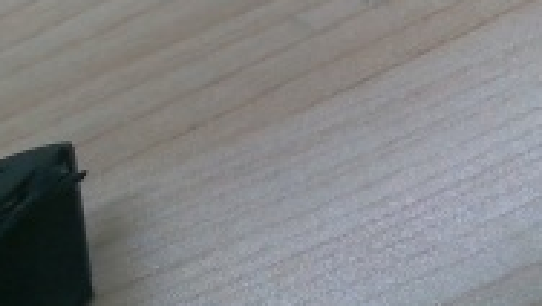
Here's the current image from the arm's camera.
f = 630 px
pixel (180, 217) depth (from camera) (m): 0.105
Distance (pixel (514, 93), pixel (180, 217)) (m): 0.062
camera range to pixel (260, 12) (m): 0.121
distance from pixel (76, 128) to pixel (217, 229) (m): 0.032
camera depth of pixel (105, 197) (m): 0.108
